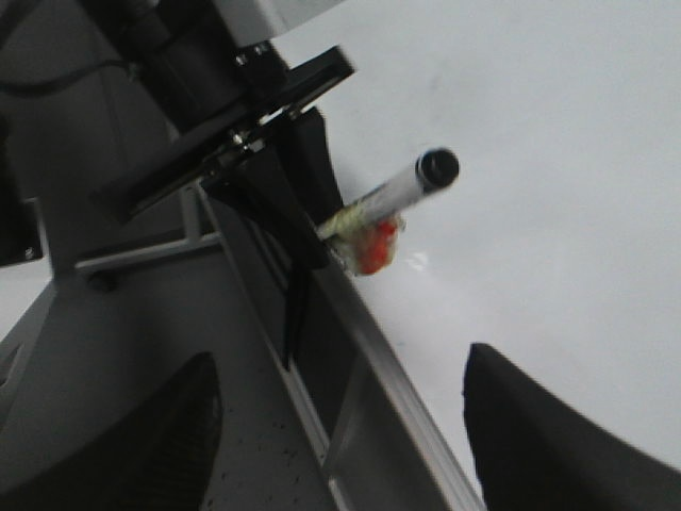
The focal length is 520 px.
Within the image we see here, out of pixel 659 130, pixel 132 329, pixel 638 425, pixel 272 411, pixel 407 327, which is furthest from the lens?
pixel 132 329

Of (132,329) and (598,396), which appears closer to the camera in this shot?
(598,396)

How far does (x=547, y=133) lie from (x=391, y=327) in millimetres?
162

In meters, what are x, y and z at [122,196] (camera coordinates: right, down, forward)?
(-0.092, -0.020, 0.216)

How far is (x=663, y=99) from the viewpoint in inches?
11.92

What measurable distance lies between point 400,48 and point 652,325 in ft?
0.913

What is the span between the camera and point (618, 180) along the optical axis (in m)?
0.304

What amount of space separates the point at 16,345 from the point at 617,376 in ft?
1.555

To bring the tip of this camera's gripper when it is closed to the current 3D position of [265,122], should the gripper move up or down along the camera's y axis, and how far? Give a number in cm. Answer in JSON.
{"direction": "up", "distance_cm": 9.1}

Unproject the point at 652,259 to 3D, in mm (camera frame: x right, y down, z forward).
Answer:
(165, 8, 282)

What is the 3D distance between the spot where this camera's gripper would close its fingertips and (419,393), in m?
0.225

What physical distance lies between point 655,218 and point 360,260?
0.547ft

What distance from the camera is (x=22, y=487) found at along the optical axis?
0.217 ft

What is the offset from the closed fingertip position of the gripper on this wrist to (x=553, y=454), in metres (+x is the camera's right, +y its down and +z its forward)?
(0.029, -0.003, -0.044)

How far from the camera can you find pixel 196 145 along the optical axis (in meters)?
0.230

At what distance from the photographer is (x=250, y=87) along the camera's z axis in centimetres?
23.8

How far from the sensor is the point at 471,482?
0.978ft

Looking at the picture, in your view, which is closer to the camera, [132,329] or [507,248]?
[507,248]

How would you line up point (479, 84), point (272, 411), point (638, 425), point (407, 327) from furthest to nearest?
point (272, 411) > point (479, 84) > point (407, 327) > point (638, 425)

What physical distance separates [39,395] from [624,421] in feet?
4.057

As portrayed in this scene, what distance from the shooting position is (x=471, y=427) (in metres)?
0.110

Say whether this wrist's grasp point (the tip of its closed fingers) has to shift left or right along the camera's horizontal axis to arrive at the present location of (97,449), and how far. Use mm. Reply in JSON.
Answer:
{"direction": "left", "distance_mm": 36}

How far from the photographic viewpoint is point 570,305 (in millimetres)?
297

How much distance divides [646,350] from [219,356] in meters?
1.106

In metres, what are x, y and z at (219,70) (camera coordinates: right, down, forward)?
(-0.056, -0.078, 0.234)

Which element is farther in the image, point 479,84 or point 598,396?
point 479,84

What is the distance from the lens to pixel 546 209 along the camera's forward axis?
12.66 inches
